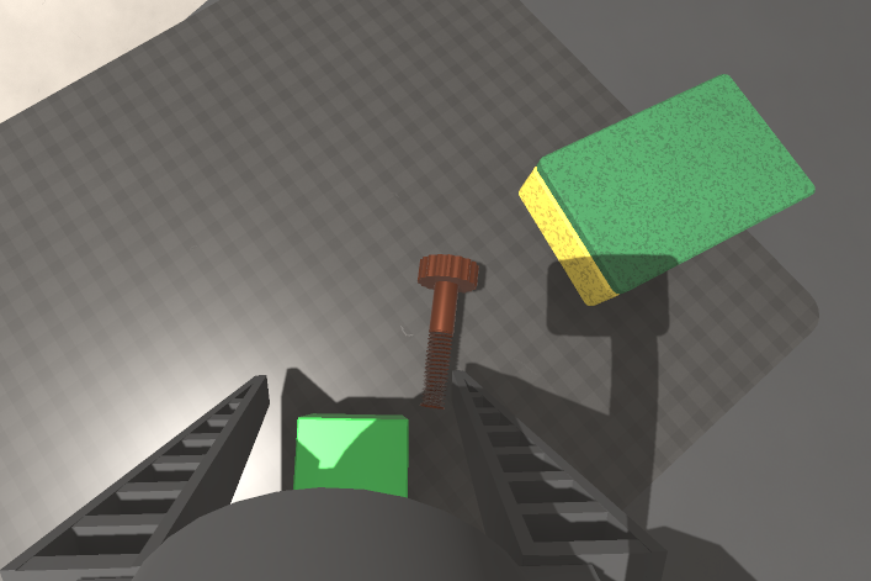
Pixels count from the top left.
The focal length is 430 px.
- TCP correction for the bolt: right: 33 millimetres / up: 32 millimetres
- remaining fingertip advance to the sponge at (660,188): 29 millimetres
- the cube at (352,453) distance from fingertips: 28 millimetres
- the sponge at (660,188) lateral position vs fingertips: right: 116 millimetres
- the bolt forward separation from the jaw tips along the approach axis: 21 millimetres
